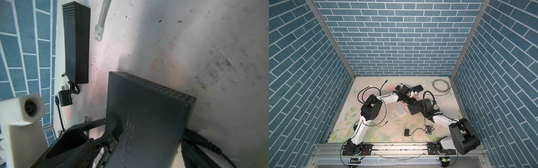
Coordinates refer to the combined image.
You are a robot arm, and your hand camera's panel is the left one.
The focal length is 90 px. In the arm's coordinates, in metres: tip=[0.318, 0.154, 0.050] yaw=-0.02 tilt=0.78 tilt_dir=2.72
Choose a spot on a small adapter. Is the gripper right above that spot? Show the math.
Small adapter: at (64, 98)
Going straight down, the gripper lands at: (141, 136)
Offset right in the image ≈ -0.319 m
Offset up in the image ≈ -0.021 m (measured in the arm's xy plane; from this camera angle, the point appears above the landing spot)
Image right, in the arm's axes = (cos(yaw), sin(yaw)) = (cos(-0.02), sin(-0.02)) = (1.000, -0.020)
Image up, in the arm's axes = (-sin(yaw), cos(yaw)) = (0.020, 1.000)
Move = offset right × image right + offset up × image up = -0.319 × (1.000, -0.020) + (-0.021) × (0.020, 1.000) = (-0.319, -0.015) m
New position = tip + move = (0.318, 0.154) + (-0.319, -0.015) = (-0.001, 0.139) m
Length of the move = √((-0.319)² + (-0.015)²) = 0.319 m
Lined up (within 0.02 m)? 0.319 ≥ 0.02, so no
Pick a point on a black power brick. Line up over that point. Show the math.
Black power brick: at (76, 43)
Going straight down, the gripper lands at: (141, 136)
Offset right in the image ≈ -0.157 m
Offset up in the image ≈ 0.112 m
Image right, in the arm's axes = (cos(yaw), sin(yaw)) = (cos(-0.02), sin(-0.02)) = (1.000, -0.020)
Image up, in the arm's axes = (-sin(yaw), cos(yaw)) = (0.020, 1.000)
Move = offset right × image right + offset up × image up = -0.157 × (1.000, -0.020) + 0.112 × (0.020, 1.000) = (-0.155, 0.115) m
New position = tip + move = (0.318, 0.154) + (-0.155, 0.115) = (0.163, 0.269) m
Length of the move = √((-0.155)² + 0.115²) = 0.193 m
Lined up to begin with (within 0.02 m)? 0.193 ≥ 0.02, so no
